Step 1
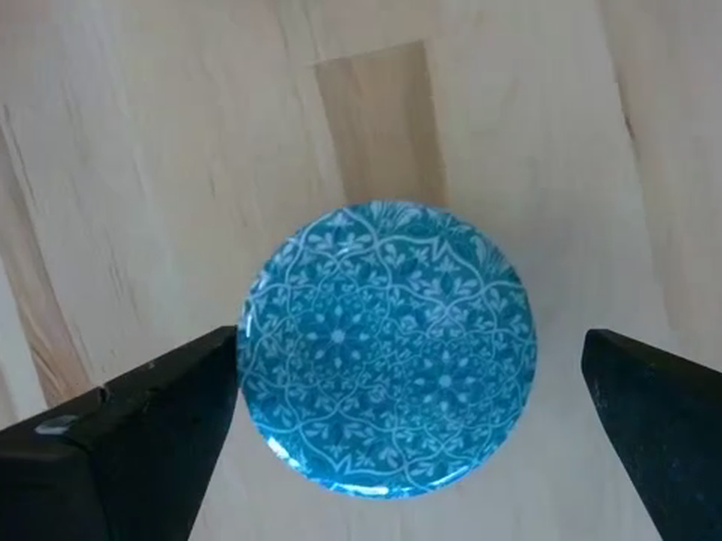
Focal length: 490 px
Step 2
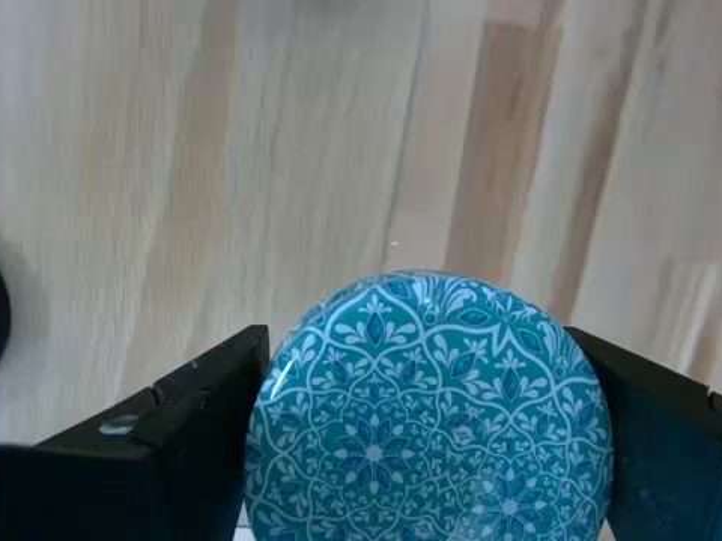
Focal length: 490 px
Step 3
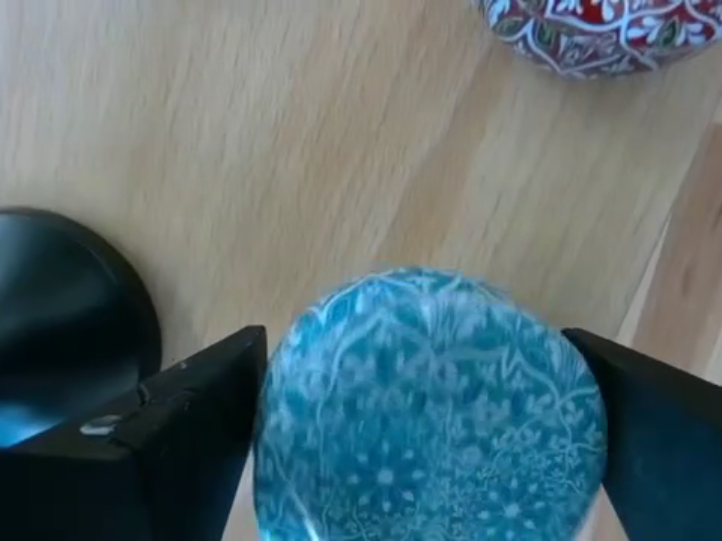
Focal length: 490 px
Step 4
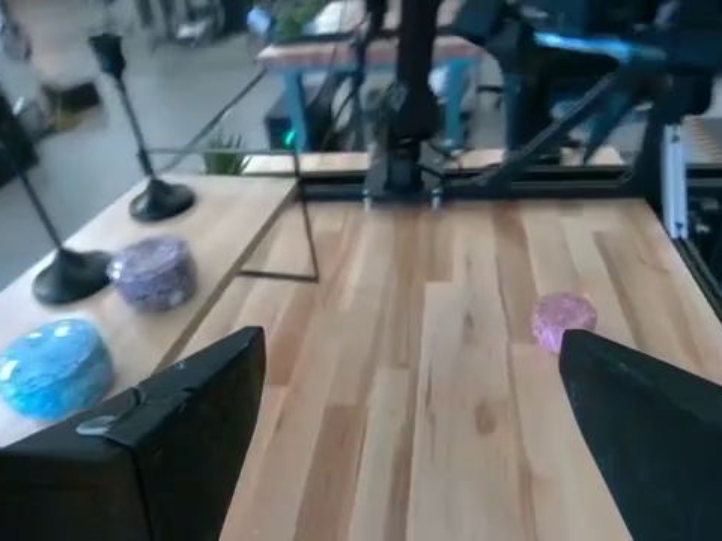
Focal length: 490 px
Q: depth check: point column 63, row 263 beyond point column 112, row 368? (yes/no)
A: yes
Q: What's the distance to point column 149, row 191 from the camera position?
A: 52.5 centimeters
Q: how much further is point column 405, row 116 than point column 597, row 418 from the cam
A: 59.0 centimeters
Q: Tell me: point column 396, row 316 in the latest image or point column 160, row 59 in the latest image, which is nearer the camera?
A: point column 396, row 316 in the latest image
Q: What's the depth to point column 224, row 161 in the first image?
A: 13.7 centimeters
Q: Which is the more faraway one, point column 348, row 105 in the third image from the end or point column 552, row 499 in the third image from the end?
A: point column 348, row 105 in the third image from the end
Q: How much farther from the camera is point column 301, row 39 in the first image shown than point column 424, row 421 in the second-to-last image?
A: 6.2 centimeters
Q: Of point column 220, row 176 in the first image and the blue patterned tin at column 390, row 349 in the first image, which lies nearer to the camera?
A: the blue patterned tin at column 390, row 349 in the first image
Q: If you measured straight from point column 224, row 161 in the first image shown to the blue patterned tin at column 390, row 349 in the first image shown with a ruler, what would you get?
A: 7.6 centimeters
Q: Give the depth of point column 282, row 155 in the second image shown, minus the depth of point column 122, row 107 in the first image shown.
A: 14.7 centimeters
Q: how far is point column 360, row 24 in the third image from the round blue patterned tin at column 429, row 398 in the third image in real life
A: 23.7 centimeters
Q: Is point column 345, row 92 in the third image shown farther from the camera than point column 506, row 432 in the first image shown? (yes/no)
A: yes
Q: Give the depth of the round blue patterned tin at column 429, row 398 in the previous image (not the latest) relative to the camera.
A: 7.6 centimeters
